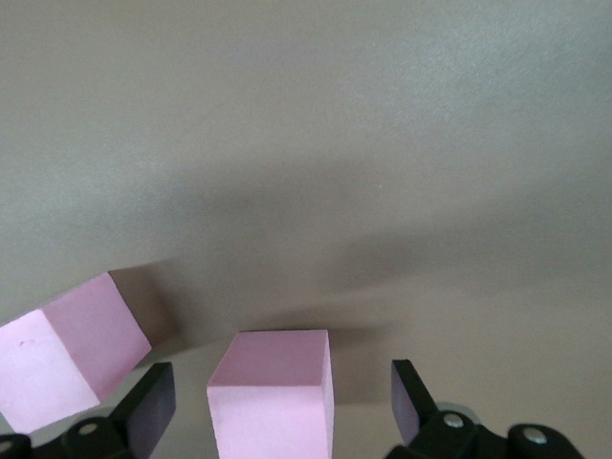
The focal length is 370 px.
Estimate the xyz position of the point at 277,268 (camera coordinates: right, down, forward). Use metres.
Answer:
(-0.019, 0.024, 0.235)

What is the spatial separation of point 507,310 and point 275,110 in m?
0.19

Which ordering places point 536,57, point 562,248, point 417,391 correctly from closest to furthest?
point 417,391 → point 536,57 → point 562,248

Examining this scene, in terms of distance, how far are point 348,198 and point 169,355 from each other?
0.17 meters

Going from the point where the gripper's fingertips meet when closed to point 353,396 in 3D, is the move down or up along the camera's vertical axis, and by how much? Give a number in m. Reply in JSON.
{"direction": "down", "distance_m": 0.054}

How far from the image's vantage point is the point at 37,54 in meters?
0.21

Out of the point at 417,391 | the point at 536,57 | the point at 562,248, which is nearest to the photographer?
the point at 417,391

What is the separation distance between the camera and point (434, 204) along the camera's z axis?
216 millimetres

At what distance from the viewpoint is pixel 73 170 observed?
0.753 ft

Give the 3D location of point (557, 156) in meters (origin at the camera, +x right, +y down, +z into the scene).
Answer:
(0.139, -0.042, 0.204)

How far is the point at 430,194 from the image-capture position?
0.705 ft

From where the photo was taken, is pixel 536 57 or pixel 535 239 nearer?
pixel 536 57

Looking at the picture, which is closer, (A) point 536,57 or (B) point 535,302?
(A) point 536,57

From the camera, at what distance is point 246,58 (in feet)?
0.67

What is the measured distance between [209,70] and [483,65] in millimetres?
149

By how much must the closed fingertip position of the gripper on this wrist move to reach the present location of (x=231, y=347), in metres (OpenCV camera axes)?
(-0.037, 0.013, 0.067)

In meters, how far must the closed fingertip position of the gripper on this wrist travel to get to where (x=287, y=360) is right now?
0.05

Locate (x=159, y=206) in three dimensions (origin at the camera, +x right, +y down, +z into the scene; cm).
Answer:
(-9.3, -1.6, 23.1)

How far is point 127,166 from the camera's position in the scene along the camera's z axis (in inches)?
8.89

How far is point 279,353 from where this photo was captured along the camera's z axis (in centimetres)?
21.9

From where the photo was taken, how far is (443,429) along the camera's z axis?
10.1 cm

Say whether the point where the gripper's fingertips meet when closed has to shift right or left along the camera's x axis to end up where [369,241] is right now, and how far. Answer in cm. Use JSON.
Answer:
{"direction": "right", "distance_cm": 4.8}

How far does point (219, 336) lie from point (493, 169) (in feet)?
0.66

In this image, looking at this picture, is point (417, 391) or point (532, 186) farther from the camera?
point (532, 186)

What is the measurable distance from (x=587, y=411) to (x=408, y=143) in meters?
0.21

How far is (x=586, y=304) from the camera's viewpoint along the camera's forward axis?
0.734ft

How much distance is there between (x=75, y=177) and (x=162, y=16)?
111 mm
